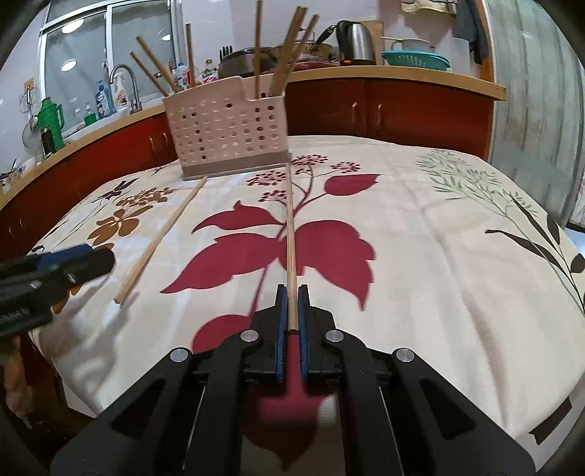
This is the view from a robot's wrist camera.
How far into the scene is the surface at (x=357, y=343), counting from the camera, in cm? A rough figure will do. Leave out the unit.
7
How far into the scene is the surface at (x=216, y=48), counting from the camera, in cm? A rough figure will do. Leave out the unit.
108
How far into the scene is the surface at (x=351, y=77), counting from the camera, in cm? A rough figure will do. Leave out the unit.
54
